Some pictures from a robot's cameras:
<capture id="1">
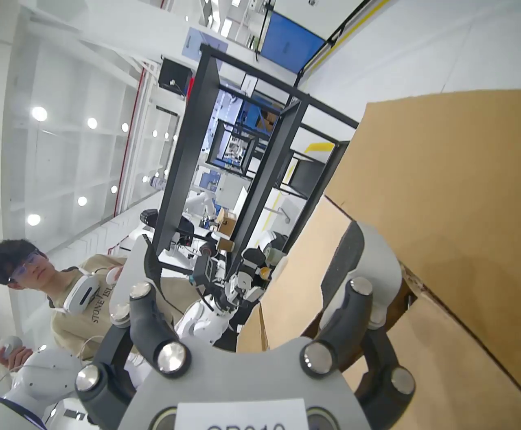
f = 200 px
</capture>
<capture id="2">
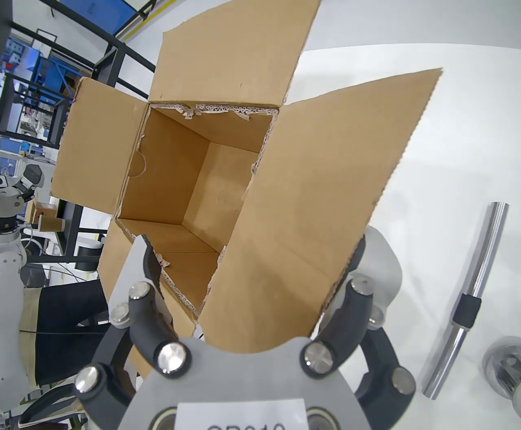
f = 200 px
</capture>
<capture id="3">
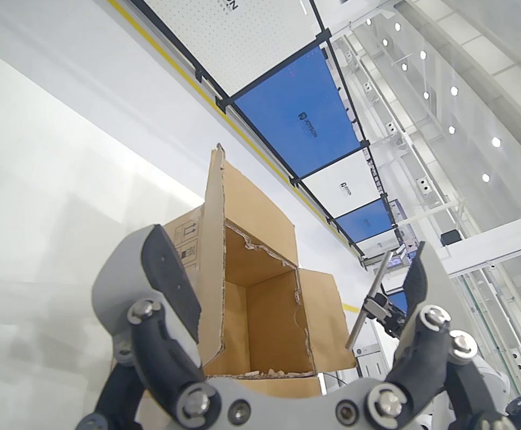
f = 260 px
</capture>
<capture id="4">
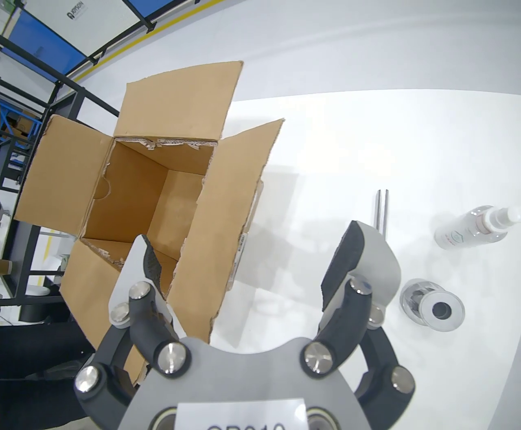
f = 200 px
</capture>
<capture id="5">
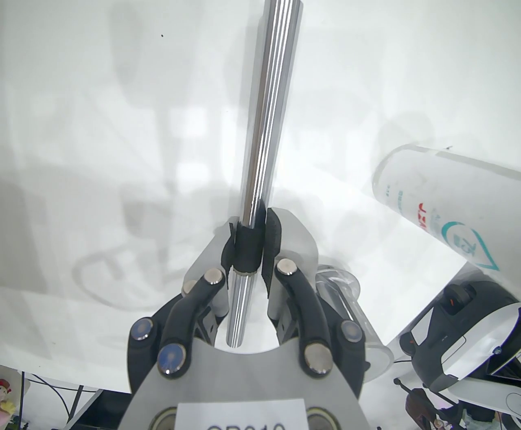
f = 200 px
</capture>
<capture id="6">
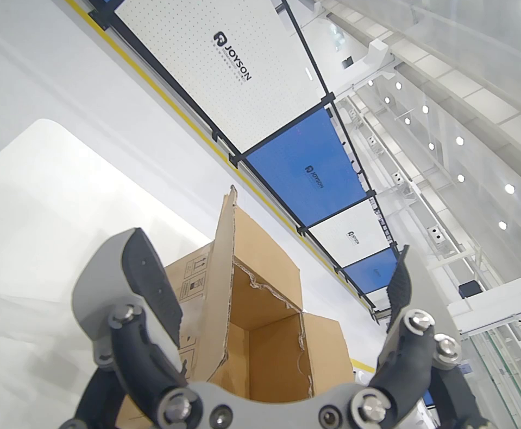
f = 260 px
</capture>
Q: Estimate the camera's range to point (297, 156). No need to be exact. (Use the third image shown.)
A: about 318 centimeters
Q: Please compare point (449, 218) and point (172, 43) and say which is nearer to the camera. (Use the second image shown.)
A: point (449, 218)
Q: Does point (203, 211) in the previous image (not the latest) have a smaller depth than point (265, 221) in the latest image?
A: yep
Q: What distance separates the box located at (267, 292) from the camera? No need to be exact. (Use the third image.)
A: about 60 centimeters
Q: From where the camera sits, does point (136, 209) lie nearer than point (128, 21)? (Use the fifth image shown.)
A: nope
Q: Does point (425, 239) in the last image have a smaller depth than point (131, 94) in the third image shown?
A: nope
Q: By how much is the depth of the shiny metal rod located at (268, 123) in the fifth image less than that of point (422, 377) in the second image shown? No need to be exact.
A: 11 centimeters
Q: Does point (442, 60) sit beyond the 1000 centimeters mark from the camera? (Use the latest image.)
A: nope
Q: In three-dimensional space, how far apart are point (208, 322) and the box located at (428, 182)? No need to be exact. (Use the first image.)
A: about 51 centimeters
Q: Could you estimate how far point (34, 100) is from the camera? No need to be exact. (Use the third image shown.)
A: about 42 centimeters
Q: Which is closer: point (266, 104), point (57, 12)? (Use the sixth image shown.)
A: point (57, 12)
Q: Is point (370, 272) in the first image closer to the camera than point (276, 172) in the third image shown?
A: yep
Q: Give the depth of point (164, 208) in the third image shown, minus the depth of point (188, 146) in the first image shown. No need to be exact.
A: -14 centimeters
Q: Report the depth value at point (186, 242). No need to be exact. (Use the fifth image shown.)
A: about 14 centimeters
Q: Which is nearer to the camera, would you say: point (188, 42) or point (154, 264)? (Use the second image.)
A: point (154, 264)
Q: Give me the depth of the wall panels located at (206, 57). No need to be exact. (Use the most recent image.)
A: about 215 centimeters
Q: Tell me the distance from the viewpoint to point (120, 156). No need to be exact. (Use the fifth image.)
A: about 11 centimeters
